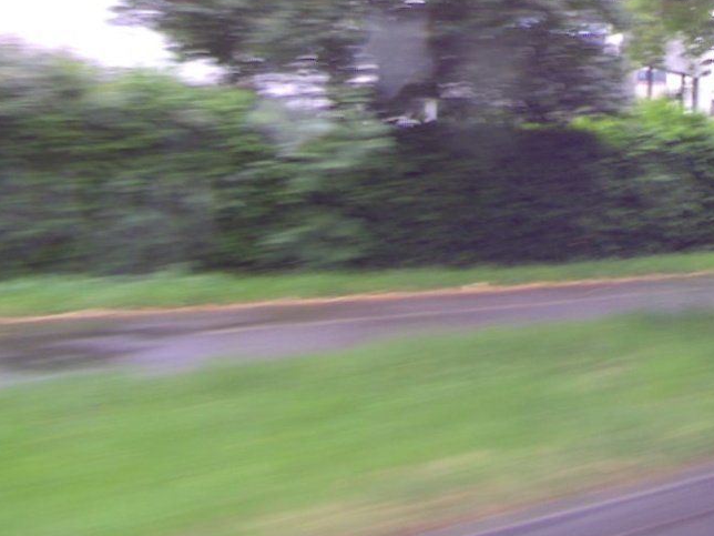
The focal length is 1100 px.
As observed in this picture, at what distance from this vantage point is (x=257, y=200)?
16.0 metres

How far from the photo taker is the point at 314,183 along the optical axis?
635 inches

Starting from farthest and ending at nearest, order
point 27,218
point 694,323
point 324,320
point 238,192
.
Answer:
point 238,192 → point 27,218 → point 324,320 → point 694,323

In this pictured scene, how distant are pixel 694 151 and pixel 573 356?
542 inches

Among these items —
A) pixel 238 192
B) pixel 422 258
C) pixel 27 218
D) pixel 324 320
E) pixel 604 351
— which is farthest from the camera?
pixel 422 258

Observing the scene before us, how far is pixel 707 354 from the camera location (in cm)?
808

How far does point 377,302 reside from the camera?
12547mm

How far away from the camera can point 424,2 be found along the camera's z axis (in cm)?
1628

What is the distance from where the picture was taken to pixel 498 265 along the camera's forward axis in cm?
1537

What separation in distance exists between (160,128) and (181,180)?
0.70 m

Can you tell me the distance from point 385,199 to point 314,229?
1.45 metres

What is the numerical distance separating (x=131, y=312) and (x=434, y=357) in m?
4.77

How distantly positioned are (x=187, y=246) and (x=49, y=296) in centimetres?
359

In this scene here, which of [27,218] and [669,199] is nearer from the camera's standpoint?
[27,218]

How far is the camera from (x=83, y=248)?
47.8 feet

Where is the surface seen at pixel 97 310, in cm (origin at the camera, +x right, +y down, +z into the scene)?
(-255, 39, 1203)

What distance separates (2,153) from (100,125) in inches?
44.6

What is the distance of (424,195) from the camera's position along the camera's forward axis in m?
17.4

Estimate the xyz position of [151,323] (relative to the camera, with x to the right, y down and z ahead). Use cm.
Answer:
(-184, 47, 1090)

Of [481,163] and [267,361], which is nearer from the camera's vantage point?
[267,361]

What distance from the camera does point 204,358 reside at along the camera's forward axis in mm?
7885

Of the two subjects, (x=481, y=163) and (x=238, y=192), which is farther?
(x=481, y=163)

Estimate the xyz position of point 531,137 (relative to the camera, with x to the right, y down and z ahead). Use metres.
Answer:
(2.98, -2.14, 18.66)
